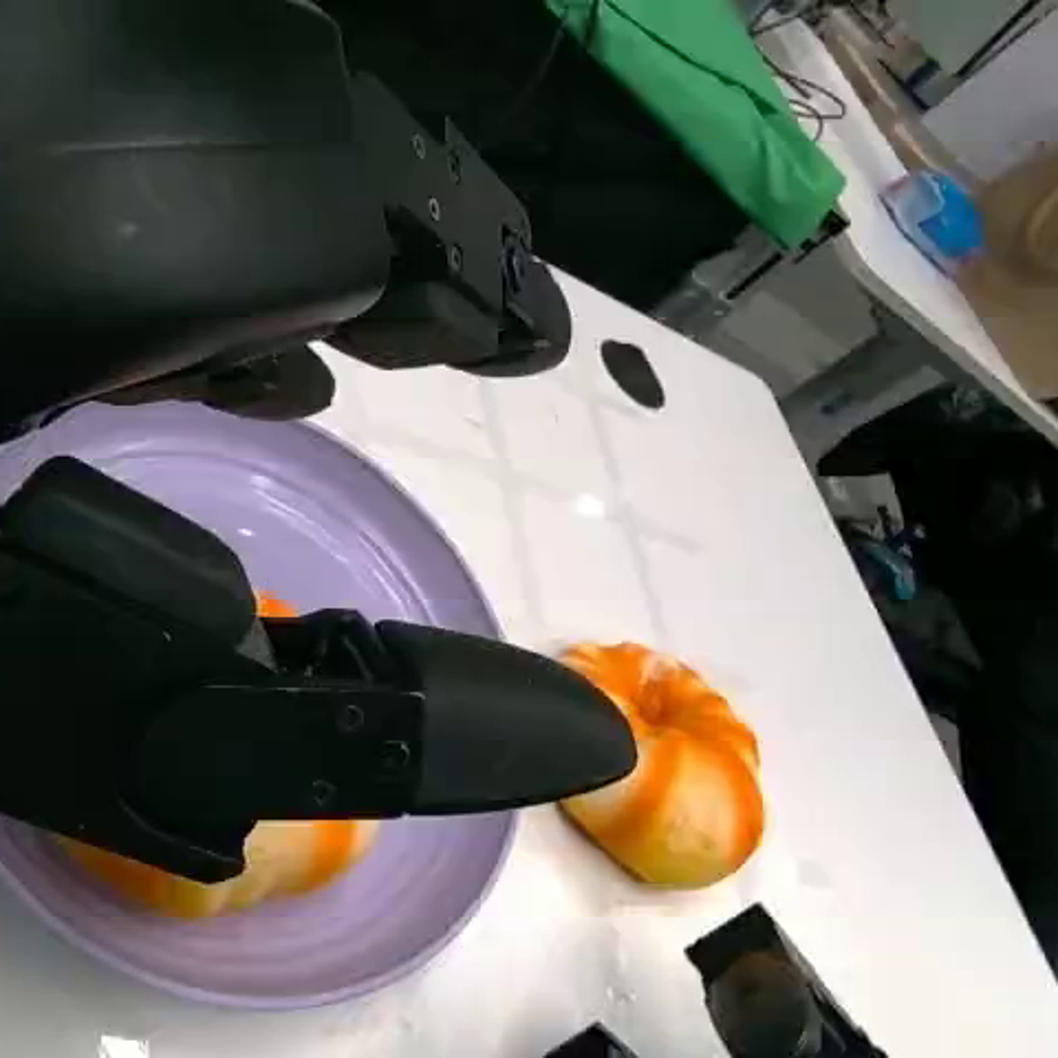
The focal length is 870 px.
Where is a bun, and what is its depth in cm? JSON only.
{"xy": [668, 752], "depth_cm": 32.2}
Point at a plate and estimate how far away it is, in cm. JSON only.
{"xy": [351, 541], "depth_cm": 32.6}
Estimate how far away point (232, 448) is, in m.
0.310
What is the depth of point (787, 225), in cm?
79.0
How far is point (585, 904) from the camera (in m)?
0.316
